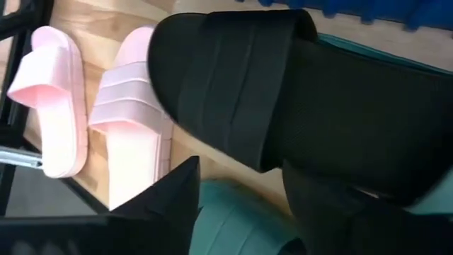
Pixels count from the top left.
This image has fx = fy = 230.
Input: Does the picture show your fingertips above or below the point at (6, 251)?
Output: above
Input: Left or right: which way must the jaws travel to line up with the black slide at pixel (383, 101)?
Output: right
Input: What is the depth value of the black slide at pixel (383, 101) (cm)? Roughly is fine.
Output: 14 centimetres
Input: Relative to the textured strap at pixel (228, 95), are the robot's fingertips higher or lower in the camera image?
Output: lower
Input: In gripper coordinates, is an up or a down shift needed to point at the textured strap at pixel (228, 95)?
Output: up
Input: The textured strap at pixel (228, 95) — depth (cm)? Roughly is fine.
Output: 15 centimetres
